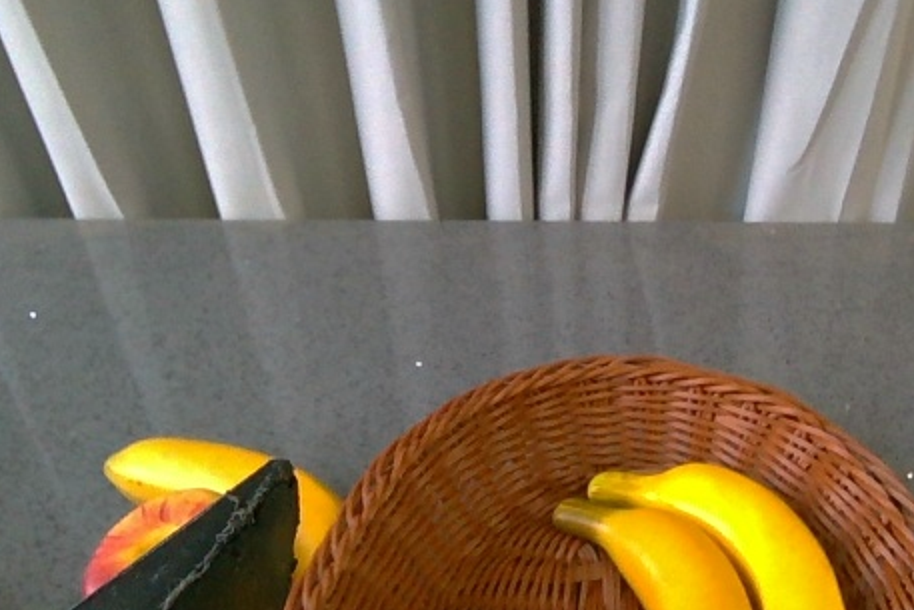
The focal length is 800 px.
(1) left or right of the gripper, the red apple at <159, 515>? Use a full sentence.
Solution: The side of the gripper that the red apple at <159, 515> is on is the left.
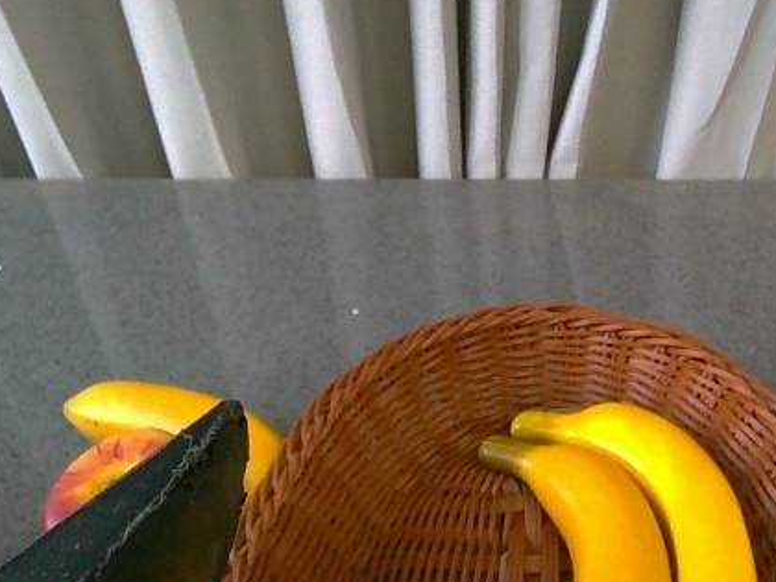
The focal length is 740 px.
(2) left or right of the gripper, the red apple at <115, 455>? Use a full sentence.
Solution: The side of the gripper that the red apple at <115, 455> is on is the left.
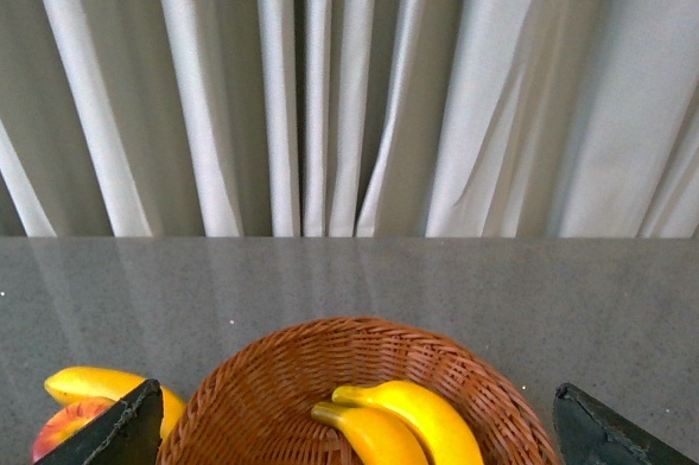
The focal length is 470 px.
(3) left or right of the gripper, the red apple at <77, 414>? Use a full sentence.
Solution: The side of the gripper that the red apple at <77, 414> is on is the left.
